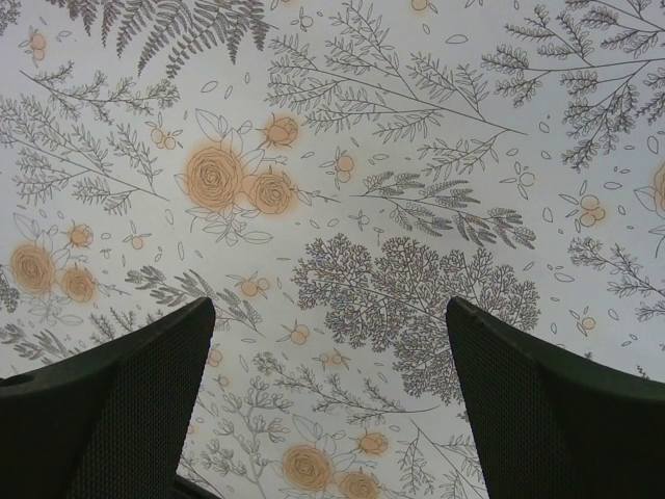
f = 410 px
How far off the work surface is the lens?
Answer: It's 255 millimeters up.
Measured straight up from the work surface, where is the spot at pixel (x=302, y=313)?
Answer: Its height is 0 millimeters.
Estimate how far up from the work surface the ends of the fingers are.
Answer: The tips are 115 millimeters up.
